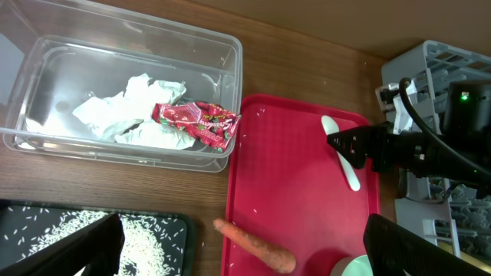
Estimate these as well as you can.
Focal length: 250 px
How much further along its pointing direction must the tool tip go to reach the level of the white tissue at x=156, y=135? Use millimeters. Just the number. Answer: 275
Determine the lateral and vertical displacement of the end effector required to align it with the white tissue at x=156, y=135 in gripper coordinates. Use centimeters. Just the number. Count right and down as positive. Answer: -13.8, 9.2
